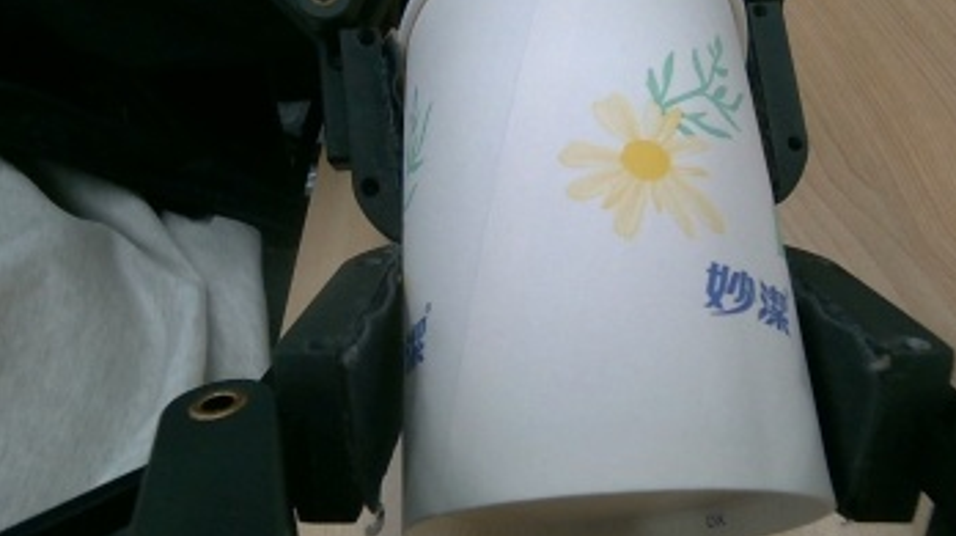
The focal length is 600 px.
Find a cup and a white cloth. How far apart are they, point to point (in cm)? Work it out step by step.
Cup: pixel (600, 268), depth ≈ 6.2 cm
White cloth: pixel (92, 298), depth ≈ 25.5 cm
Offset in the image plane ≈ 19.8 cm
Depth offset = 25.5 − 6.2 = 19.3 cm
Total distance = √(offset in the image plane² + depth offset²) = √(19.8² + 19.3²) = 27.7 cm
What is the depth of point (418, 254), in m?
0.07
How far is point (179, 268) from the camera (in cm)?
29.0
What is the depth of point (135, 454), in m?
0.22
